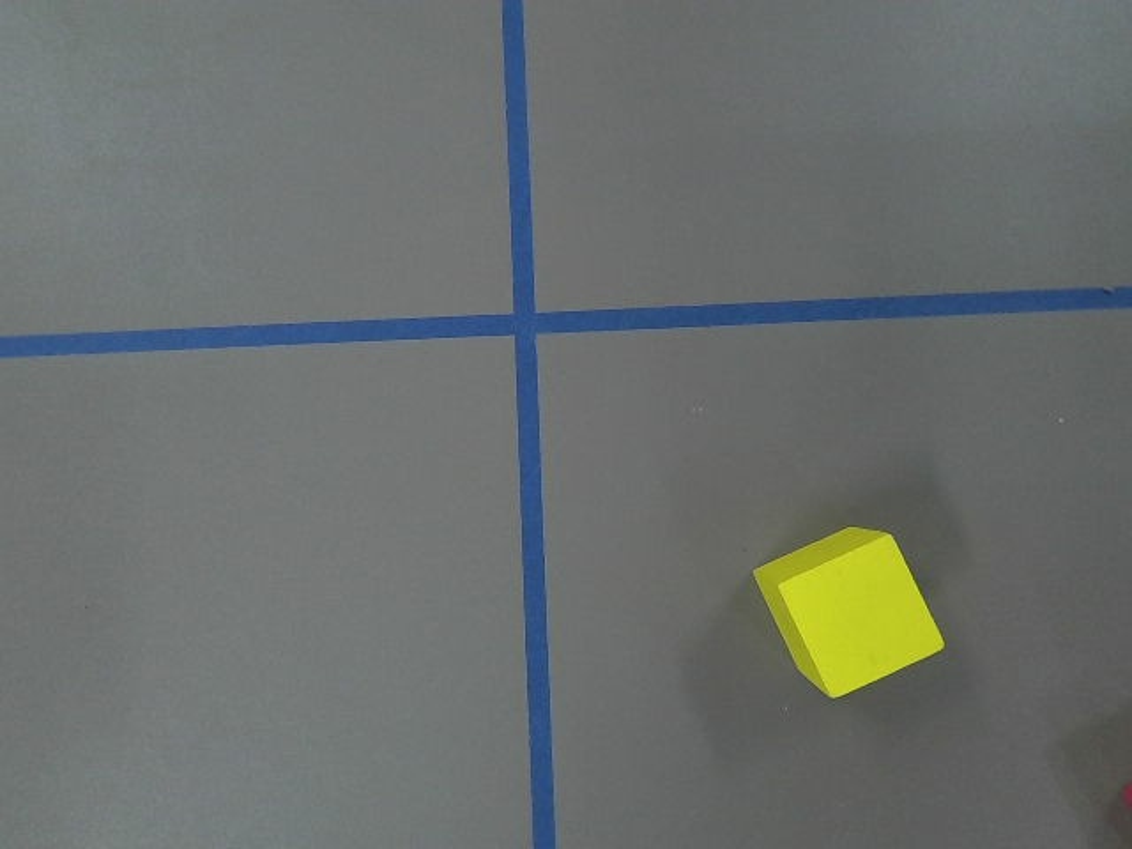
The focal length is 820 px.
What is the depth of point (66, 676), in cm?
37.5
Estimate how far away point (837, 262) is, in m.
0.377
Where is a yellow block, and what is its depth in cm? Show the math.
Location: (842, 596)
Edges: (817, 541), (880, 676)
Apparent span = √((880 − 817)² + (676 − 541)²) = 149 px
True span ≈ 6.0 cm
Distance from the camera = focal length × true span / apparent span = 820 × 6.0 / 149 = 33.0 cm
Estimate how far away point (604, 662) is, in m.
0.370
